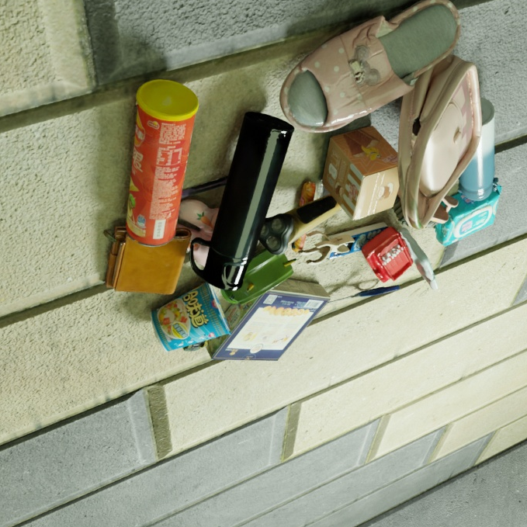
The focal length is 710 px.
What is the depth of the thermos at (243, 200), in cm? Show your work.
Edges: (271, 116), (215, 286)
Physical span across the line of sight ≈ 24.5 cm
Span in pixels = √((271 - 215)² + (286 - 116)²) = 179 px
Depth = focal length · physical span / span in pixels = 710 · 24.5 / 179 = 97.2 cm
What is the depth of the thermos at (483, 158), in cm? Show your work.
Edges: (483, 98), (472, 202)
Physical span across the line of sight ≈ 17.8 cm
Span in pixels = √((483 - 472)² + (202 - 98)²) = 105 px
Depth = focal length · physical span / span in pixels = 710 · 17.8 / 105 = 120.4 cm
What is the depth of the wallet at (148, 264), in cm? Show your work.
Edges: (108, 259), (186, 259)
Physical span across the line of sight ≈ 11.1 cm
Span in pixels = 186 - 108 = 78 px
Depth = focal length · physical span / span in pixels = 710 · 11.1 / 78 = 101.0 cm
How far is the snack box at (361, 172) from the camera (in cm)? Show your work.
Edges: (360, 127), (359, 219)
Physical span across the line of sight ≈ 13.8 cm
Span in pixels = √((360 - 359)² + (219 - 127)²) = 92 px
Depth = focal length · physical span / span in pixels = 710 · 13.8 / 92 = 106.5 cm
